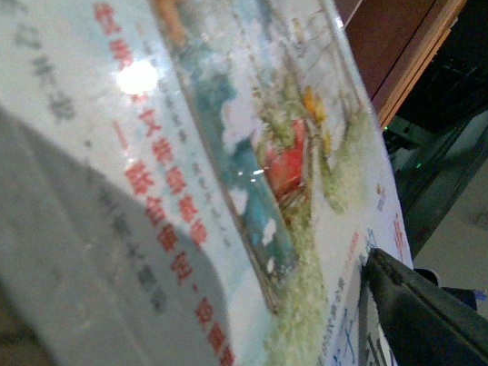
Query: What's the planar correction from the current tool axis to the thin paperback seen at (189, 142)?
Result: 0.5 inches left, then 1.8 inches up.
